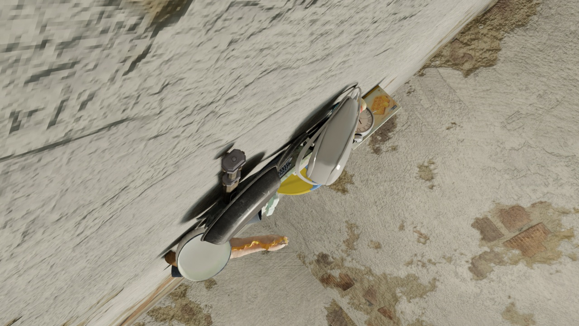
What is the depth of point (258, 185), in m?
0.772
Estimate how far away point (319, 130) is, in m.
0.971
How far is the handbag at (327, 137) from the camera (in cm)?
89.9
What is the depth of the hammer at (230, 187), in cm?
64.0
